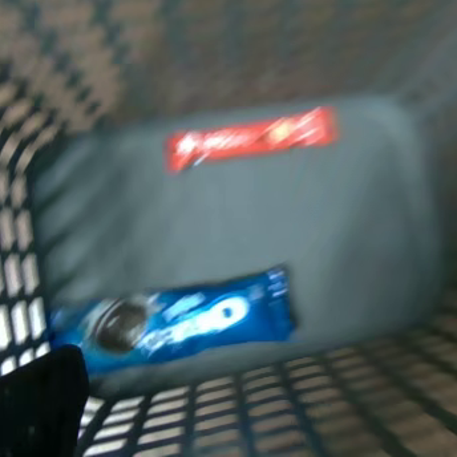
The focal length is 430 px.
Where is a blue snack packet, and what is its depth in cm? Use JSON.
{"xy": [146, 328], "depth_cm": 36.3}
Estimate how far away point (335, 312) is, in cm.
39.3
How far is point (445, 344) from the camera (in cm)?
35.0
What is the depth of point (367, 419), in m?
0.263
